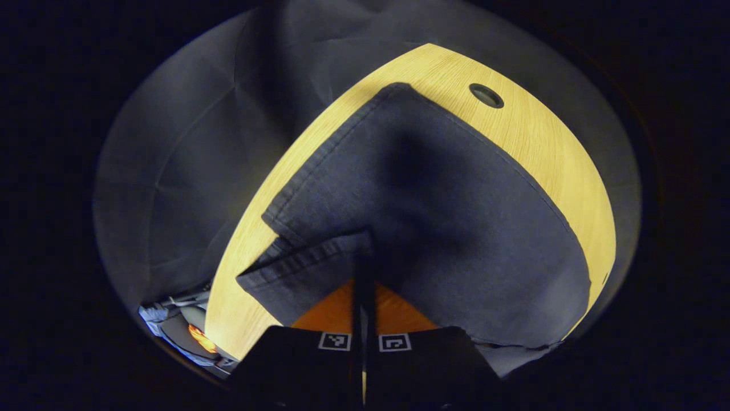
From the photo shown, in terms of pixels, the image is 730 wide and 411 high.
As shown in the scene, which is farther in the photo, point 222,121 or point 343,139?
point 222,121

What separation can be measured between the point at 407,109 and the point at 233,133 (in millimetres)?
474

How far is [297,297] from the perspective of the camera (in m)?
0.145

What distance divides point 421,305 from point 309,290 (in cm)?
10.4

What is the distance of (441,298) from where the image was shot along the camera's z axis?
0.140 m

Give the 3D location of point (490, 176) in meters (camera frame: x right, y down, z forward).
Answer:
(0.122, -0.037, 0.143)

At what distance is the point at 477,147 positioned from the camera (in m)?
0.146

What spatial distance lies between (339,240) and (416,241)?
0.064 meters

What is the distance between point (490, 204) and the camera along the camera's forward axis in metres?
0.142

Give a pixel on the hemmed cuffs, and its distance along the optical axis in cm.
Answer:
(308, 265), 14.7 cm

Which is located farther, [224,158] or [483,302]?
[224,158]

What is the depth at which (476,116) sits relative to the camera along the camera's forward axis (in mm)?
149

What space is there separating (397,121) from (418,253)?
138 mm

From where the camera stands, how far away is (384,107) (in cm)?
15.5

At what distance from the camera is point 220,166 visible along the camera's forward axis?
403 millimetres

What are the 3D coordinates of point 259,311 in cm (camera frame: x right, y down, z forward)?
(-11.9, 13.0, 15.0)

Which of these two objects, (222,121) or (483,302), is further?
(222,121)

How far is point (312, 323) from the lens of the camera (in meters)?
0.076
